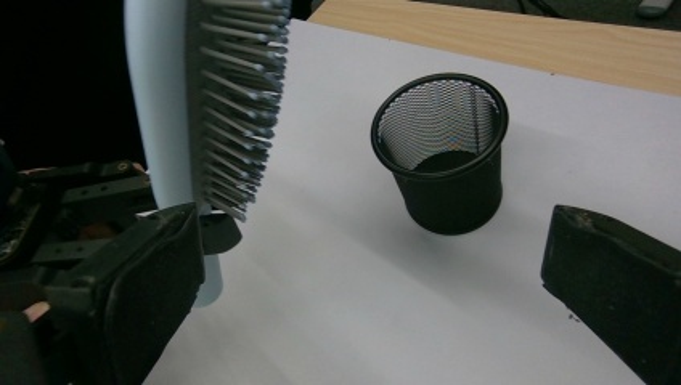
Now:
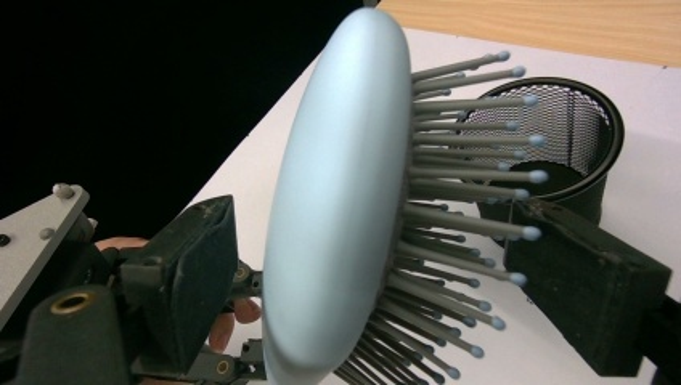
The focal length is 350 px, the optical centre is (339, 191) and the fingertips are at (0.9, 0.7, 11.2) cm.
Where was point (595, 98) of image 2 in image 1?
[489, 91]
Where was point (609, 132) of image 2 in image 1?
[498, 119]
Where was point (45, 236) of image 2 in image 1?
out of view
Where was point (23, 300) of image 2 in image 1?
out of view
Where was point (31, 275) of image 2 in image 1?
out of view
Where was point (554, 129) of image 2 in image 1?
[463, 120]
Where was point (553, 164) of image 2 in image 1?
[464, 152]
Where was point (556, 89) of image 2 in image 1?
[461, 83]
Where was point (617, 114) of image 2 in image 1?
[503, 104]
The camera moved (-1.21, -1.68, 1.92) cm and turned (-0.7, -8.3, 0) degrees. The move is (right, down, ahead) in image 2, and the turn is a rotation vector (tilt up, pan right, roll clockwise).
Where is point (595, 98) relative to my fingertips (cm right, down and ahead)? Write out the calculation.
Match in image 1: (489, 91)
Lens distortion: small
Without the rotation = (489, 91) rotated by (0.7, 8.3, 0) degrees = (554, 78)
Disparity in x = 554 - 595 = -41 px
Pixels from centre = 554 - 339 = 215 px
Depth = (focal length * move right - pixels from centre * move ahead) / disparity = (350 * (-1.21) - 215 * 1.92) / (-41) = (-423.5 - 412.8) / (-41) = -836.3 / (-41) = 20.4 cm
Right of the camera = (x - centre x) * depth / focal length = (595 - 339) * 20.4 / 350 = 14.9 cm
Down from the camera = (y - centre y) * depth / focal length = (98 - 191) * 20.4 / 350 = -5.4 cm
From the fingertips = (right, down, depth) - fingertips = (14.9, -5.4, 20.4) - (0.9, 0.7, 11.2) = (14.0, -6.1, 9.2) cm
Between the fingers? no
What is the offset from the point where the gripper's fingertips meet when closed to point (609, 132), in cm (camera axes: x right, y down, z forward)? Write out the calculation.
Match in image 1: (498, 119)
Lens distortion: small
Without the rotation = (498, 119) rotated by (0.7, 8.3, 0) degrees = (565, 108)
Disparity in x = 565 - 609 = -44 px
Pixels from centre = 565 - 339 = 226 px
Depth = (focal length * move right - pixels from centre * move ahead) / disparity = (350 * (-1.21) - 226 * 1.92) / (-44) = (-423.5 - 433.92) / (-44) = -857.42 / (-44) = 19.5 cm
Right of the camera ~ 15.2 cm
Down from the camera ~ -3.4 cm
From the fingertips = (right, down, depth) - fingertips = (15.2, -3.4, 19.5) - (0.9, 0.7, 11.2) = (14.3, -4.1, 8.3) cm
Between the fingers? no
